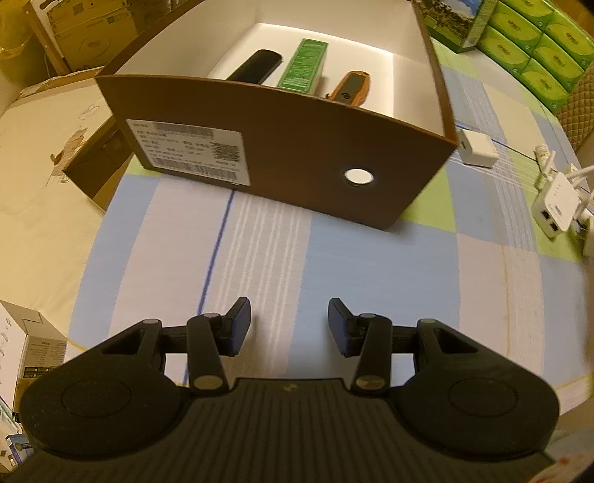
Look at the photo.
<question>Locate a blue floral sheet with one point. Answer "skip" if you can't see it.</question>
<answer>skip</answer>
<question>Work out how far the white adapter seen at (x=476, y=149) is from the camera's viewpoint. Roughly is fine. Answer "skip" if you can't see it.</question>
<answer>27 cm.</answer>
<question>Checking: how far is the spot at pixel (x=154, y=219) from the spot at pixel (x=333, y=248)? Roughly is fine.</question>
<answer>16 cm.</answer>
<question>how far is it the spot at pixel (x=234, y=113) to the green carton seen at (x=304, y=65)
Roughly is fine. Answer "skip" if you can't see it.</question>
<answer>14 cm.</answer>
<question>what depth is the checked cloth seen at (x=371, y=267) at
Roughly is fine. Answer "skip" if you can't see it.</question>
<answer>22 cm.</answer>
